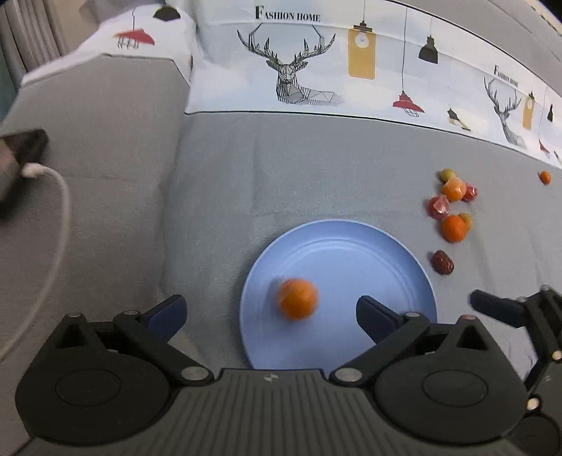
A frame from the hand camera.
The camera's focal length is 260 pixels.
Looking through the camera, the spot at (384, 341) is about 7.6 cm away.
The spot at (272, 229) sits 29.5 cm from the camera.
Seen from the camera, of the spot at (107, 53) and the spot at (98, 308) the further one is the spot at (107, 53).
In terms of distance to the camera, between the spot at (314, 184) and the spot at (418, 358) the larger belongs to the spot at (314, 184).
Seen from the camera, the spot at (266, 200) lies at a depth of 31.4 cm.
